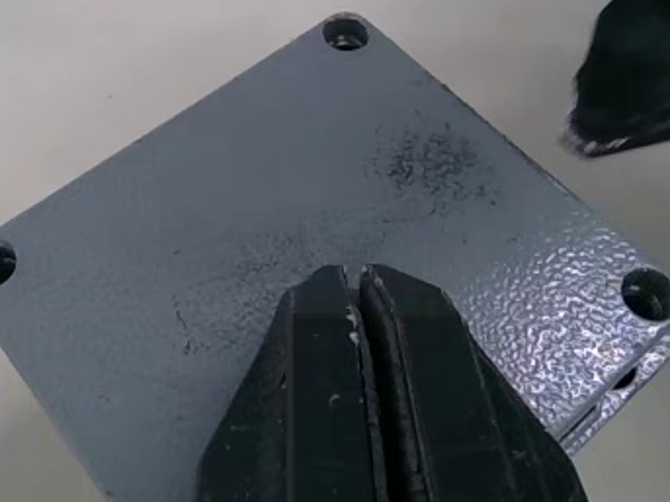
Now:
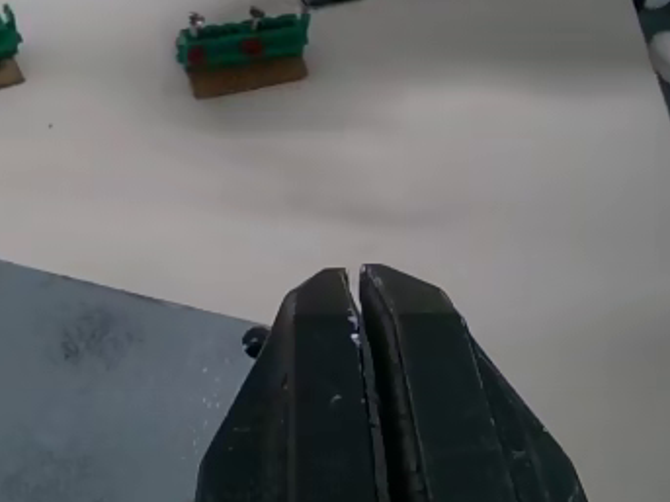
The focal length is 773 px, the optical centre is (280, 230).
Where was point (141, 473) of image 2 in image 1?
[473, 283]
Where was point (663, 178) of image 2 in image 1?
out of view
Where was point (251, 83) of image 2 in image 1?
out of view
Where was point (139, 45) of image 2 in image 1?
out of view
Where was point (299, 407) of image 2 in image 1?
on the gripper
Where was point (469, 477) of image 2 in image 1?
on the gripper
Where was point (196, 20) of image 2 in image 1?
out of view
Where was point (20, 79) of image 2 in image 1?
out of view
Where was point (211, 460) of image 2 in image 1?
on the gripper
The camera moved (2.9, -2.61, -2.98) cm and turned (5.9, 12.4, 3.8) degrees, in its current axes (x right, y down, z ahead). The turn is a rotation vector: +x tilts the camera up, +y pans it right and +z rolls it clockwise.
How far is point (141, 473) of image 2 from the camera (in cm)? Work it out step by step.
Same point in image 1: (473, 283)
Lens distortion: small
With the camera's turn undone = (473, 283) rotated by (-5.9, -12.4, -3.8) degrees = (309, 354)
Parallax in x = 309 - 141 = 168 px
Pixels from centre = 309 - 280 = 29 px
Depth = (focal length * move right - pixels from centre * move ahead) / parallax = (773 * 2.9 - 29 * (-2.98)) / 168 = (2241.7 - (-86.42)) / 168 = 2328.12 / 168 = 13.9 cm
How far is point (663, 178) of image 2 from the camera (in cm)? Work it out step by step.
Same point in image 1: out of view, so can't triangulate
Depth: about 28.4 cm
